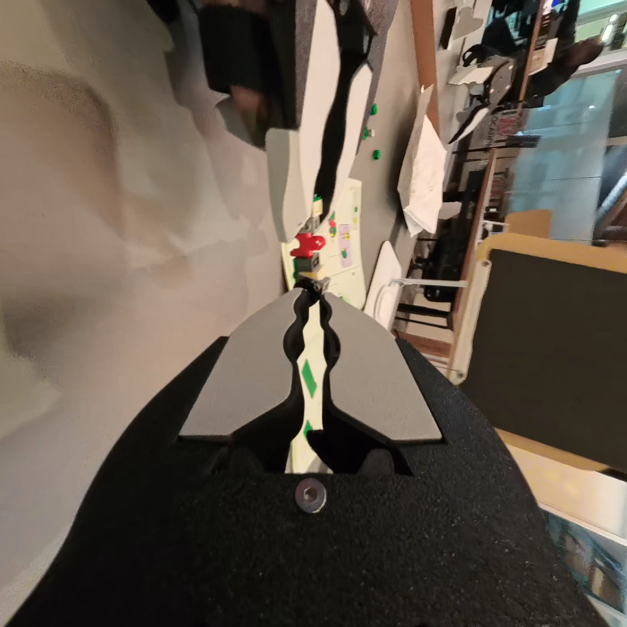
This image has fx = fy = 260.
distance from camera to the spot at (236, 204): 20.3 cm
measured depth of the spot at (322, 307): 12.1 cm
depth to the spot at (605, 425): 37.0 cm
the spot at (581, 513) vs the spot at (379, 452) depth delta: 255.8 cm
